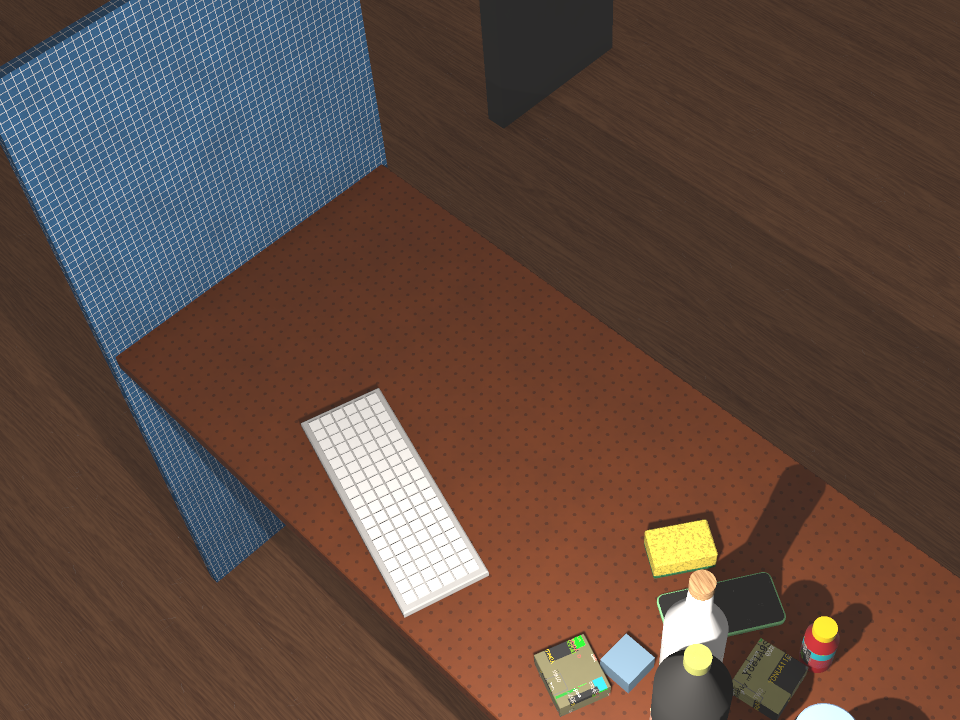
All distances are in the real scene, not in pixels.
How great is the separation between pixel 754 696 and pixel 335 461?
2.216 feet

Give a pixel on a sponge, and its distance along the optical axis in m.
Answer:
(680, 548), 1.799 m

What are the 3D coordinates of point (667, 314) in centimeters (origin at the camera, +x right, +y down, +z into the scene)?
(43.0, -10.4, 304.9)

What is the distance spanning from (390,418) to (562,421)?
0.256 meters

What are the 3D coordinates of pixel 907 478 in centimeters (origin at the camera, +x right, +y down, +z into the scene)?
(88.5, 24.5, 275.5)

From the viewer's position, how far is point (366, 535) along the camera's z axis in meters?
1.869

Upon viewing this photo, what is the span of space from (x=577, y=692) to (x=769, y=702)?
241mm

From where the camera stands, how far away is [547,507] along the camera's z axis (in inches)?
74.54

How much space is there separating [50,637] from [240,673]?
0.404 meters

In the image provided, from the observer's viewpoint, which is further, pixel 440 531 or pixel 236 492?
pixel 236 492

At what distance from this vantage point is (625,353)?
204.6 cm

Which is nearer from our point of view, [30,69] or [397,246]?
[30,69]

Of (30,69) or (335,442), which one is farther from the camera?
(335,442)

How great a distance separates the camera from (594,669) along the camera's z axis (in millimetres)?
1713

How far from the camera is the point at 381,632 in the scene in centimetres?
262.4

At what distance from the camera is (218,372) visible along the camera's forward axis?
2074 millimetres

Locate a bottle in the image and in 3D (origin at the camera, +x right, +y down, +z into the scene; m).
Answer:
(691, 687), at (0.228, 0.353, 1.433)

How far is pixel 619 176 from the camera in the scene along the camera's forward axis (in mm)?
3318

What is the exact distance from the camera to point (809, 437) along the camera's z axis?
2.829 meters
